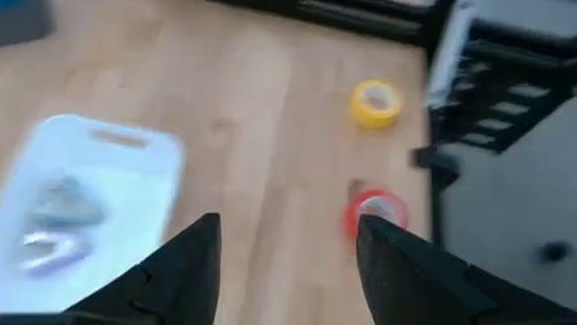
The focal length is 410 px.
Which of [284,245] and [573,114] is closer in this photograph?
[284,245]

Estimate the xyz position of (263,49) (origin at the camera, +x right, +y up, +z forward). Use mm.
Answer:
(-36, 158, 570)

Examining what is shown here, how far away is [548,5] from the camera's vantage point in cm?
238.5

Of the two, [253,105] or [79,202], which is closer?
[79,202]

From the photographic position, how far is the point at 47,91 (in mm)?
467

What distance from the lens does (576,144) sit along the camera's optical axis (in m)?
1.84

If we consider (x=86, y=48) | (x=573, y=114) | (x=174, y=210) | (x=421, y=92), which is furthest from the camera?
(x=573, y=114)

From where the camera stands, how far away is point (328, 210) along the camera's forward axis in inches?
18.10

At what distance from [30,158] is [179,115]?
180 mm

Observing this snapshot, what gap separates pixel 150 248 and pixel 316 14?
0.41 meters

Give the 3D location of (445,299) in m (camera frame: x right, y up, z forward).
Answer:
(0.025, -0.022, 0.068)

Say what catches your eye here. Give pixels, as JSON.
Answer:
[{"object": "red roll", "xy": [376, 208]}]

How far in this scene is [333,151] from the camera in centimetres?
50.2

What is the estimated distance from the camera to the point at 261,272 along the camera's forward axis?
0.41 meters

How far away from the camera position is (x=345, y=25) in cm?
61.5

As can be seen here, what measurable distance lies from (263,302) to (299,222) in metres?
0.09

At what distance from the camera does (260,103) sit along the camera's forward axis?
0.52 m

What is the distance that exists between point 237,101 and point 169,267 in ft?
1.49
